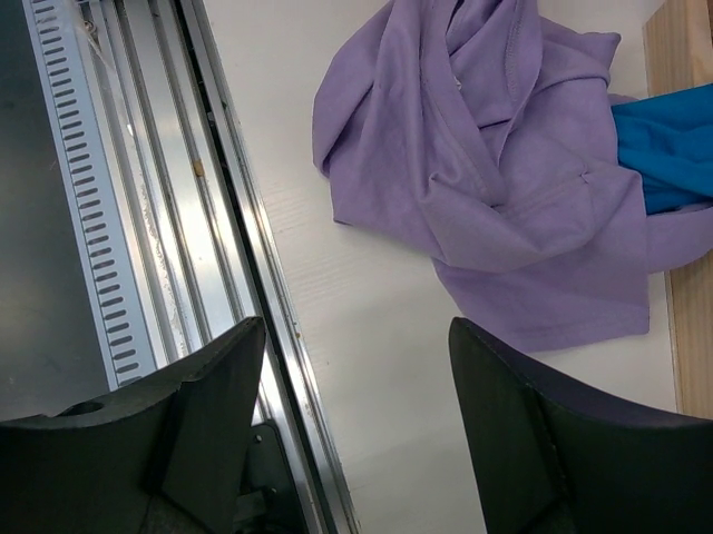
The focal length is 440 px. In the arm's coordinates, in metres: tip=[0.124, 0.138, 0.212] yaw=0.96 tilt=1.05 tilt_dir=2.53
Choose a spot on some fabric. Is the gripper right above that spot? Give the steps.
Fabric: at (464, 134)
Going straight down, the gripper lands at: (359, 342)
Error right in the picture ≈ 0.073 m
Error up in the picture ≈ 0.139 m
Picture right, in the arm's axes = (cos(yaw), sin(yaw)) = (cos(0.96), sin(0.96)) = (0.574, 0.819)
Picture up, in the arm's axes = (-sin(yaw), cos(yaw)) = (-0.819, 0.574)
Move = error right · picture right + error up · picture up = 0.073 · (0.574, 0.819) + 0.139 · (-0.819, 0.574) = (-0.072, 0.140) m
New position = tip + move = (0.124, 0.138) + (-0.072, 0.140) = (0.052, 0.278) m
Length of the move = √((-0.072)² + 0.140²) = 0.157 m
Lined up (within 0.02 m)? 0.157 ≥ 0.02, so no
